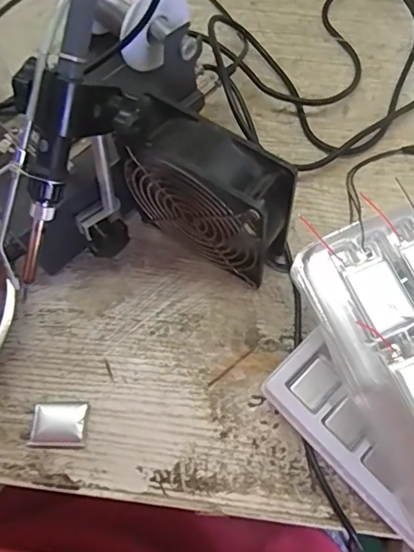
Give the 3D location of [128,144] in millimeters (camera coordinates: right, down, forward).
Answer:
(-48, -83, 325)

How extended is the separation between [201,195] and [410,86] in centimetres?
27.8

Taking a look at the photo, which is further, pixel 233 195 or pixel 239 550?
pixel 239 550

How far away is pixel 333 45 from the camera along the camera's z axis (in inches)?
19.99

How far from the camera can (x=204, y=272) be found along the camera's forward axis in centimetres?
42.1

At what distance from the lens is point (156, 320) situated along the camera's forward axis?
1.337ft

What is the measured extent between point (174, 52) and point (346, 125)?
0.19 m

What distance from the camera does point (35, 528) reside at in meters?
0.47

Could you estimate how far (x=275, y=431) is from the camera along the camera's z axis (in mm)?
368

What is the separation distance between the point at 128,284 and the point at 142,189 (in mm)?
81

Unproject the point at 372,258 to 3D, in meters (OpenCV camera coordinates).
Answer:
(0.096, -0.010, 0.293)

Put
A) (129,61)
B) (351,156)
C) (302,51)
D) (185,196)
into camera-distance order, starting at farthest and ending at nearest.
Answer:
(302,51), (351,156), (129,61), (185,196)

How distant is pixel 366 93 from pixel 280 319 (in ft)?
0.80

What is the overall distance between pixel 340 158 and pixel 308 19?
0.18 m

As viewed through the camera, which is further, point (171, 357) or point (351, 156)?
point (351, 156)

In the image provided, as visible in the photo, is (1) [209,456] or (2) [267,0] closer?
(1) [209,456]

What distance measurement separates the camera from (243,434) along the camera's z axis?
37.0cm

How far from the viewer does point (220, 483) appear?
35.7cm

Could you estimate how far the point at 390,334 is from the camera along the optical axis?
0.28m

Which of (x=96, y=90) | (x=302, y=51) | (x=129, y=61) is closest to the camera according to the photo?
(x=96, y=90)

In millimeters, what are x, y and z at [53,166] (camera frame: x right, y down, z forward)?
(-83, -60, 287)

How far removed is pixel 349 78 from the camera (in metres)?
0.49

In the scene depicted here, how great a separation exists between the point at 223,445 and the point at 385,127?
312mm
